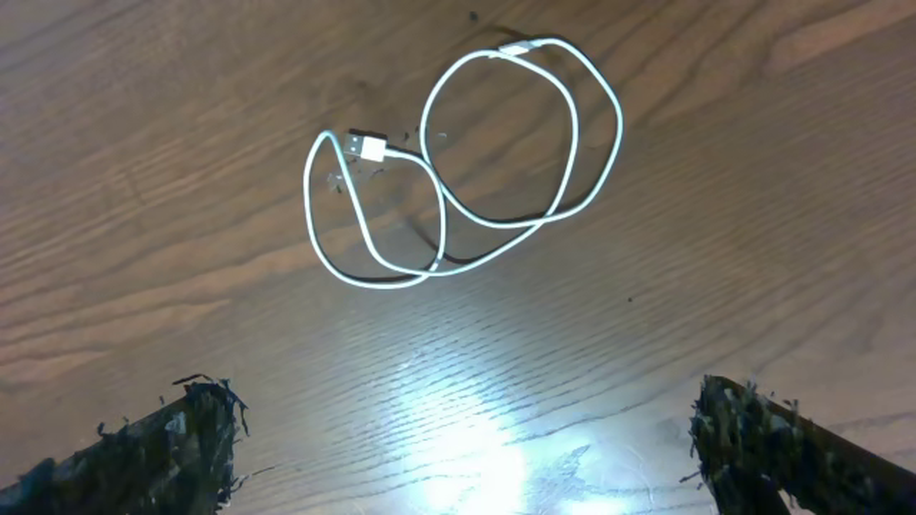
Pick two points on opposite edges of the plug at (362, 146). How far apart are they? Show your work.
Actual size ~ 2.5 cm
Opposite edges: (346, 143), (384, 150)
Size in the image = sqrt((384 - 346)**2 + (150 - 143)**2) = 39 px
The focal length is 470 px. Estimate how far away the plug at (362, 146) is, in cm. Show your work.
Depth = focal length * actual size / size in the image = 470 * 2.5 / 39 = 30.1 cm
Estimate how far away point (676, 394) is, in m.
0.298
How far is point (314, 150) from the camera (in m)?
0.295
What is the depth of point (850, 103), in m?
0.262
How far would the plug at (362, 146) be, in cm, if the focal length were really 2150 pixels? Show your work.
Depth = focal length * actual size / size in the image = 2150 * 2.5 / 39 = 137.8 cm
